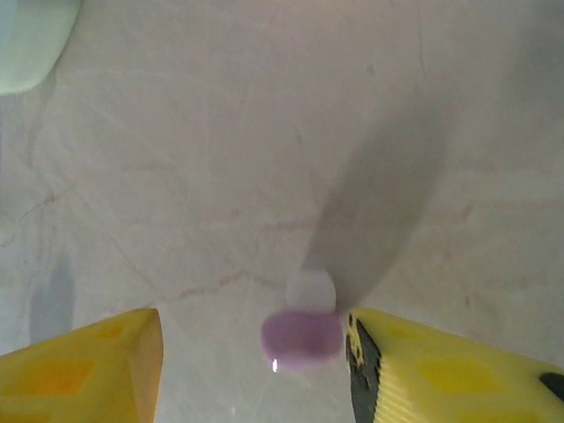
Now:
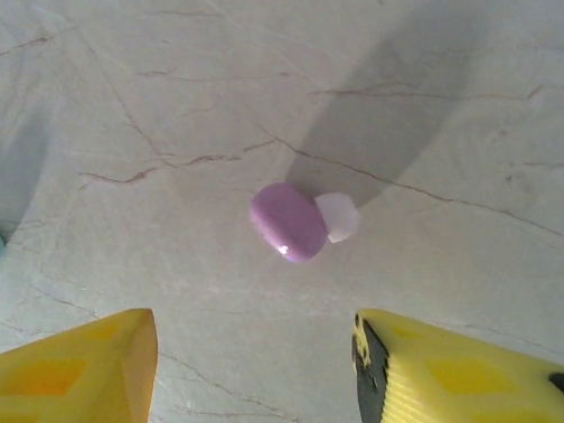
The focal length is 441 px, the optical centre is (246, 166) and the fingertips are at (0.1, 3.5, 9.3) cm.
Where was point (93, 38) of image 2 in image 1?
[86, 194]
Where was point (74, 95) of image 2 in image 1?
[83, 242]
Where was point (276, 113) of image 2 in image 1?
[239, 248]
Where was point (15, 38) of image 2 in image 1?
[33, 199]
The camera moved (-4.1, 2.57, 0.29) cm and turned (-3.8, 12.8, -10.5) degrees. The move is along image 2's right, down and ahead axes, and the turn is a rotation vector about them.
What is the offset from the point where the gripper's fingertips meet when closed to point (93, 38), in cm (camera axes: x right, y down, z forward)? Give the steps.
In image 1: (86, 194)
Lens distortion: small
Without the rotation = (86, 194) rotated by (3.8, -12.8, 10.5) degrees = (-37, 123)
Disparity in x = -37 - 93 = -130 px
Pixels from centre = -37 - 246 = -283 px
Depth = (focal length · move right - pixels from centre · move ahead) / disparity = (441 · (-4.1) - (-283) · 0.29) / (-130) = (-1808.1 - (-82.07)) / (-130) = -1726.03 / (-130) = 13.3 cm
Right of the camera = (x - centre x) · depth / focal length = (93 - 246) · 13.3 / 441 = -4.6 cm
Down from the camera = (y - centre y) · depth / focal length = (38 - 166) · 13.3 / 441 = -3.9 cm
Offset = (right, down, depth) - fingertips = (-4.6, -3.9, 13.3) - (0.1, 3.5, 9.3) = (-4.7, -7.4, 4.0) cm
Between the fingers? no
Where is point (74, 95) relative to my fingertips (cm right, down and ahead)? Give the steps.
In image 1: (83, 242)
Lens distortion: small
Without the rotation = (83, 242) rotated by (3.8, -12.8, 10.5) degrees = (-49, 176)
Disparity in x = -49 - 74 = -123 px
Pixels from centre = -49 - 246 = -295 px
Depth = (focal length · move right - pixels from centre · move ahead) / disparity = (441 · (-4.1) - (-295) · 0.29) / (-123) = (-1808.1 - (-85.55)) / (-123) = -1722.55 / (-123) = 14.0 cm
Right of the camera = (x - centre x) · depth / focal length = (74 - 246) · 14.0 / 441 = -5.5 cm
Down from the camera = (y - centre y) · depth / focal length = (95 - 166) · 14.0 / 441 = -2.3 cm
Offset = (right, down, depth) - fingertips = (-5.5, -2.3, 14.0) - (0.1, 3.5, 9.3) = (-5.6, -5.8, 4.7) cm
Between the fingers? no
